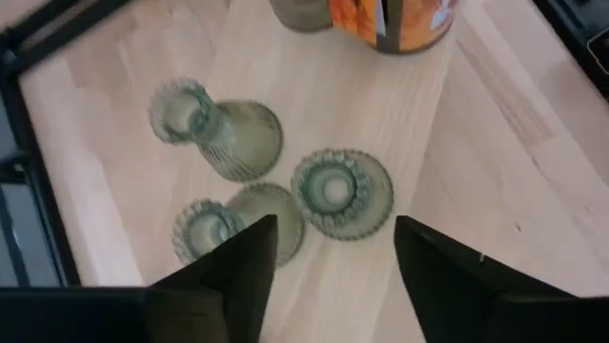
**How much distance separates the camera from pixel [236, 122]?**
8.6in from the camera.

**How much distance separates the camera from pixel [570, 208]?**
13.0in from the camera.

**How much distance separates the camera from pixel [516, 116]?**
13.9in from the camera.

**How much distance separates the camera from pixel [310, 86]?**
10.3in from the camera.

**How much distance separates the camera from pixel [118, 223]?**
18.1in from the camera.

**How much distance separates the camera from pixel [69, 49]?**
20.7in from the camera.

